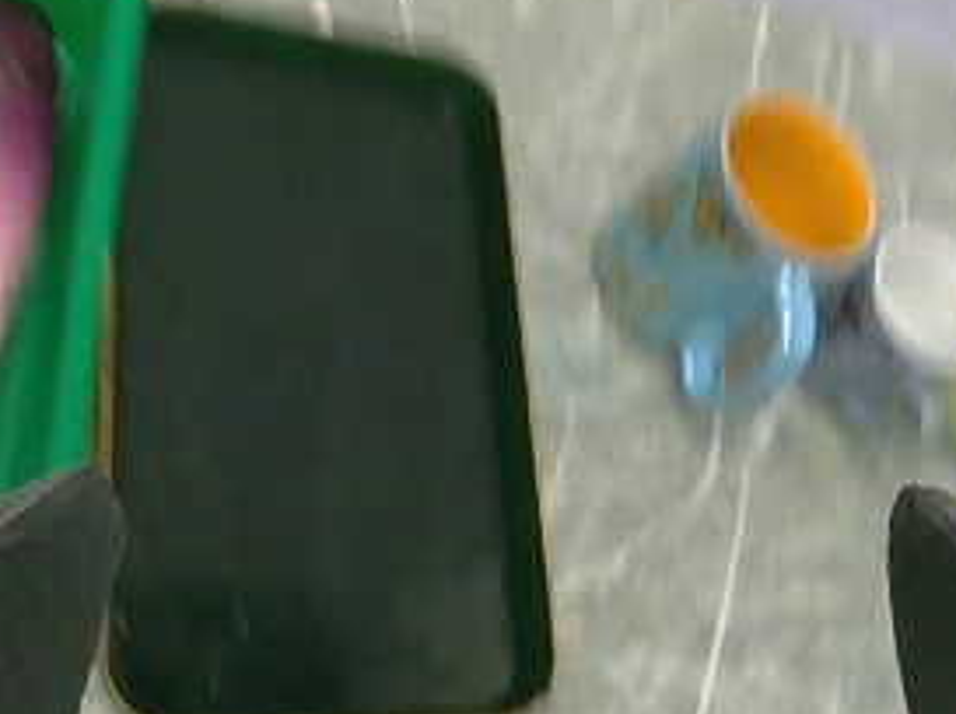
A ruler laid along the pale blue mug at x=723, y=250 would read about 13.1 cm.
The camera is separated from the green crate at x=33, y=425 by 48.6 cm.
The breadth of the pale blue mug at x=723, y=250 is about 9.3 cm.
